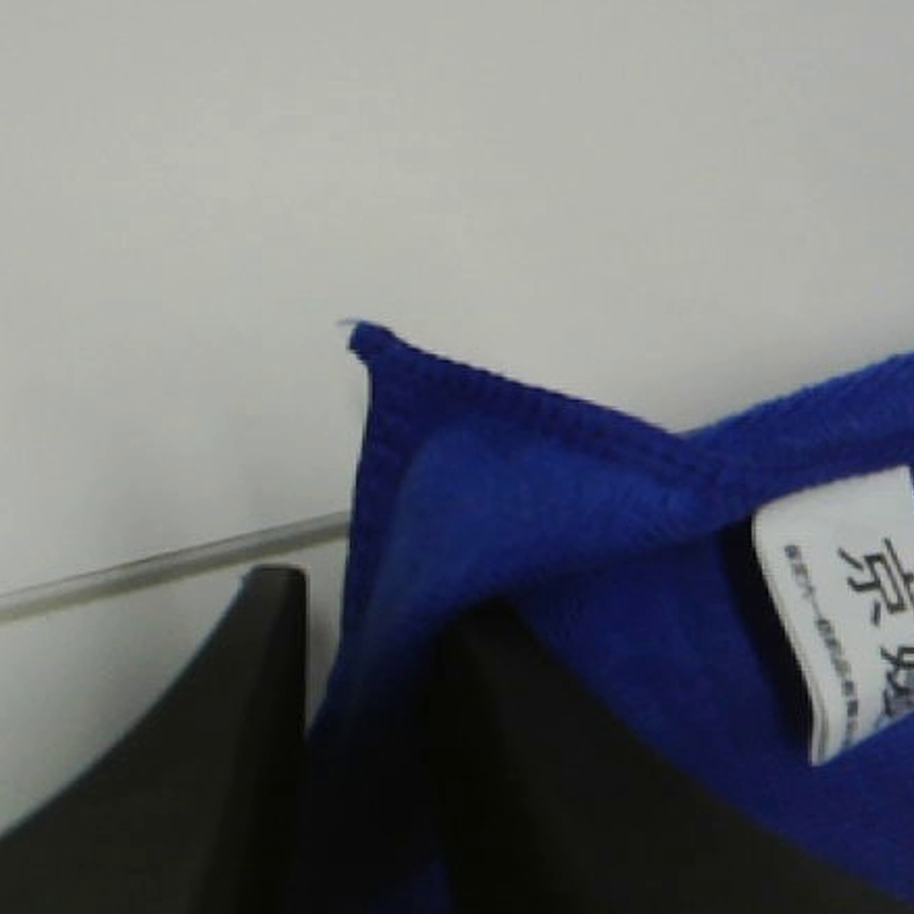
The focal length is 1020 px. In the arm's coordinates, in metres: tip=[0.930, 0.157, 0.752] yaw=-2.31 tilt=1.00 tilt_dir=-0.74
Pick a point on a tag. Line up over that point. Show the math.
Tag: at (858, 652)
Spot straight below the gripper: (351, 713)
Error right in the image ≈ 0.065 m
Error up in the image ≈ 0.003 m
Image right, in the arm's axes = (cos(yaw), sin(yaw)) = (cos(-2.31), sin(-2.31)) = (-0.674, -0.739)
Image up, in the arm's axes = (-sin(yaw), cos(yaw)) = (0.739, -0.674)
Move = error right × image right + error up × image up = 0.065 × (-0.674, -0.739) + 0.003 × (0.739, -0.674) = (-0.042, -0.050) m
New position = tip + move = (0.930, 0.157) + (-0.042, -0.050) = (0.888, 0.107) m
Length of the move = √((-0.042)² + (-0.050)²) = 0.065 m
Lined up to begin with (within 0.02 m)? 0.065 ≥ 0.02, so no
